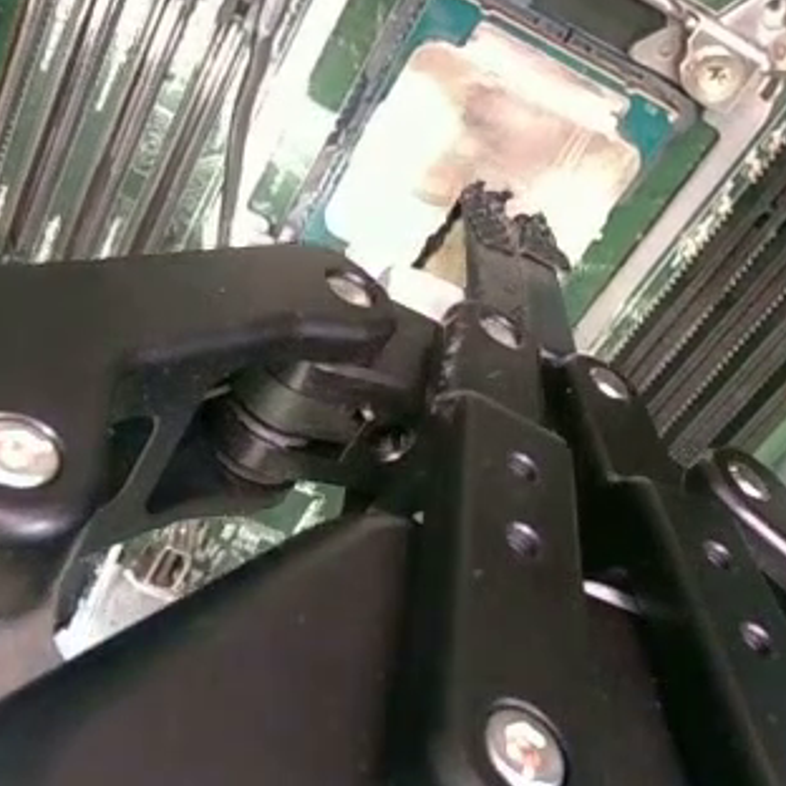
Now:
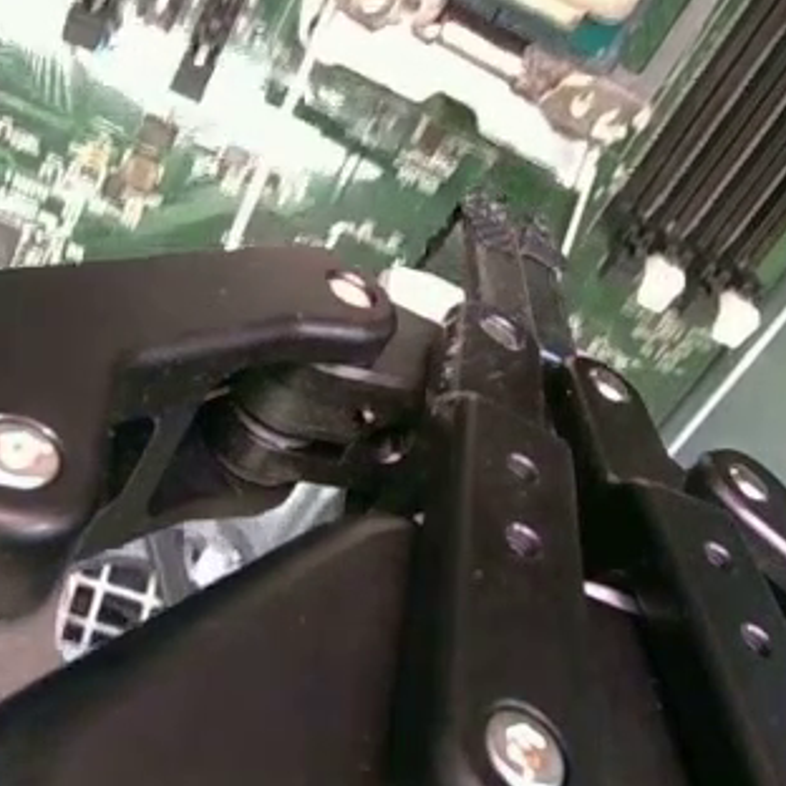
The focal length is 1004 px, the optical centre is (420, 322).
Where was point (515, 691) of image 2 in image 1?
on the gripper
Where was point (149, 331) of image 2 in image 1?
on the gripper
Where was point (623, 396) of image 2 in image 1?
on the gripper
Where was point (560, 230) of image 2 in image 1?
hidden
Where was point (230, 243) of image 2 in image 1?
hidden
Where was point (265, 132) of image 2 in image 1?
hidden
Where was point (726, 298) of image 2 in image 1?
hidden
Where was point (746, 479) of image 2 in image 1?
on the gripper
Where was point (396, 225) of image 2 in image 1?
hidden
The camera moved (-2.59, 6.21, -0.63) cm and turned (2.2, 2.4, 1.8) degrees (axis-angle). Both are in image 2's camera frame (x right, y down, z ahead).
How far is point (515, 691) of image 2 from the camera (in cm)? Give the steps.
Same point in image 1: it moves with the camera, so can't triangulate
Estimated depth ≈ 6.6 cm
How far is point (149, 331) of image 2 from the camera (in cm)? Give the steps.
Same point in image 1: it moves with the camera, so can't triangulate
Estimated depth ≈ 9.0 cm
